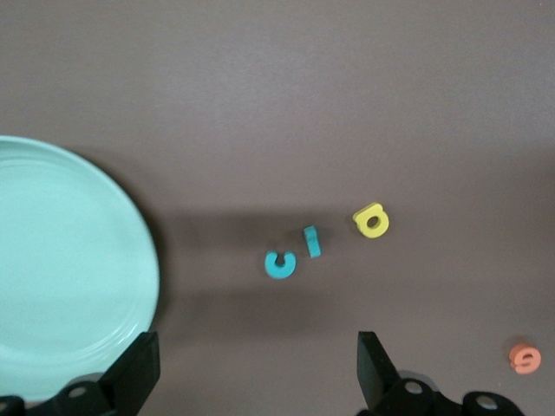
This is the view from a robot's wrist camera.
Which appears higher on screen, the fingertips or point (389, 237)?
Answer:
point (389, 237)
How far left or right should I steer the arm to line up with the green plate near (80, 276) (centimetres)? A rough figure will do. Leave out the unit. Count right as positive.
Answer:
-15
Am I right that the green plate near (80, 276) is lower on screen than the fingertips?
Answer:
no
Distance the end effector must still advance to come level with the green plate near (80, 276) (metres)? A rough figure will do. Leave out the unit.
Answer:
0.10
